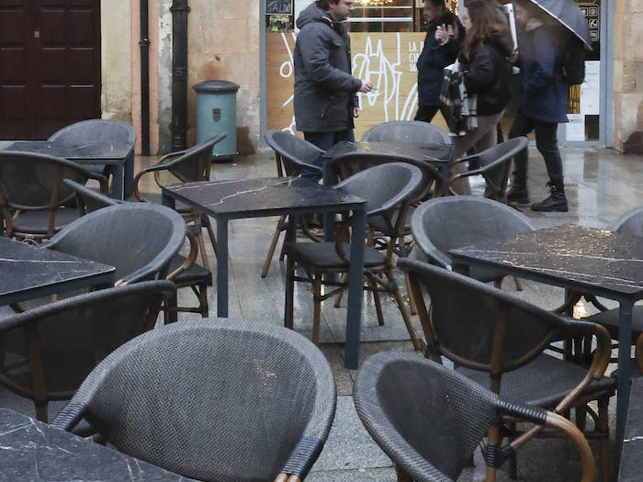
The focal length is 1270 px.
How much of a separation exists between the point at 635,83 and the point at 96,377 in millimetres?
12859

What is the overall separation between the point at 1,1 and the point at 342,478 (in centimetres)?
1152

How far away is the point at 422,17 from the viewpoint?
48.9 ft

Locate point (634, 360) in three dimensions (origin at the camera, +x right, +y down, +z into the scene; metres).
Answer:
(1.06, 0.41, 4.30)

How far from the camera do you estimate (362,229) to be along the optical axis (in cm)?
570

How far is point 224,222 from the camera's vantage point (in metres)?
5.42

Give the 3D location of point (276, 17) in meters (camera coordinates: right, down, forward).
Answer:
(-0.52, -2.61, 14.78)

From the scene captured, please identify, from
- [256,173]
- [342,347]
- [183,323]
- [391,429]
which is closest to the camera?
[391,429]

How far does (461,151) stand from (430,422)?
24.5ft

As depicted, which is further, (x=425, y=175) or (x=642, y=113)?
(x=642, y=113)

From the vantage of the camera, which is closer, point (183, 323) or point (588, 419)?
point (183, 323)

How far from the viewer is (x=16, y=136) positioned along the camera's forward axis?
1485 centimetres

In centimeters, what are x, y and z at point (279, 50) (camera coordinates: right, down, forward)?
(-49, -224, 1483)

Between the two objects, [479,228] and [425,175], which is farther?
[425,175]

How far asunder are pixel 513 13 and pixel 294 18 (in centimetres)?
396

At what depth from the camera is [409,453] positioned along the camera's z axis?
2.50m

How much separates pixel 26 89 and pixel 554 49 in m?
7.05

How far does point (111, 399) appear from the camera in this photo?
116 inches

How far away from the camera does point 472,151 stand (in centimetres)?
1023

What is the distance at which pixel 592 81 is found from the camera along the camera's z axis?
600 inches

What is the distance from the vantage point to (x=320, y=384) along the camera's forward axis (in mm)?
2840

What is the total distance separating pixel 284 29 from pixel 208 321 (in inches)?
475

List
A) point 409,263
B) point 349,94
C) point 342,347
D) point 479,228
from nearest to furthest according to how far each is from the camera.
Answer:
1. point 409,263
2. point 479,228
3. point 342,347
4. point 349,94
